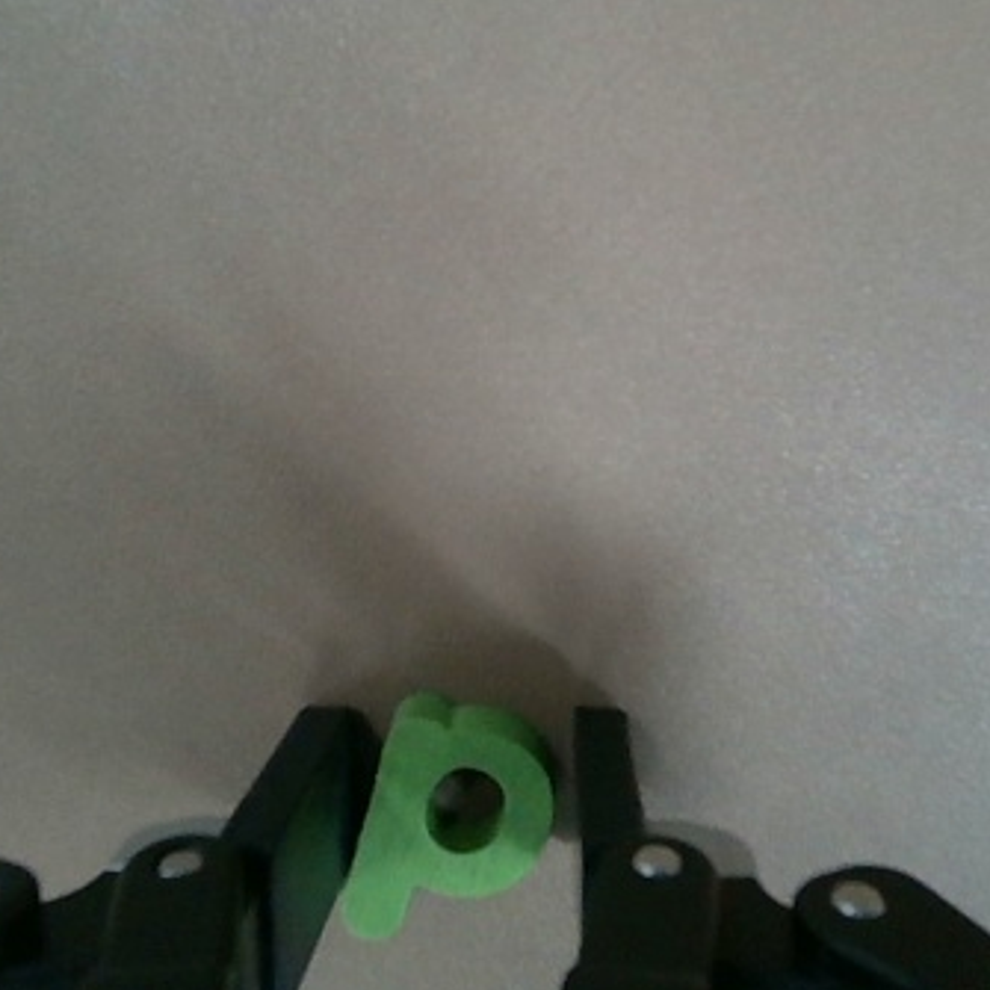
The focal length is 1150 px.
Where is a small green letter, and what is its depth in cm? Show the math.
Location: (459, 814)
Endpoints: (370, 806), (538, 853)
Span in the image = √((538 − 370)² + (853 − 806)²) = 174 px
Physical span ≈ 2.2 cm
Distance = focal length × physical span ÷ span in the image = 1150 × 2.2 ÷ 174 = 14.5 cm
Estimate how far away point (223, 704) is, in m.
0.153
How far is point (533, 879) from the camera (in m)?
0.157
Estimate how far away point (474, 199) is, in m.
0.146
